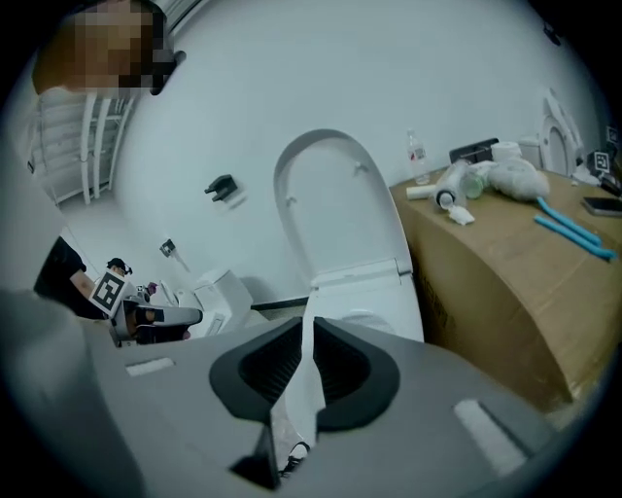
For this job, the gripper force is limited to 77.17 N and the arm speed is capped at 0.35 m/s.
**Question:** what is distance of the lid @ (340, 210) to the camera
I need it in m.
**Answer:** Roughly 0.474 m.

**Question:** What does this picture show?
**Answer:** A gripper is facing a white toilet with its lid up, next to a large cardboard box holding a bottle and other odds and ends, with people and other equipment in the background.

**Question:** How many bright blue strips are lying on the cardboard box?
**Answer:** There are two blue strips on the box.

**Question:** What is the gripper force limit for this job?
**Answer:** 77.17 N

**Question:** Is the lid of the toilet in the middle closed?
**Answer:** No, it is raised.

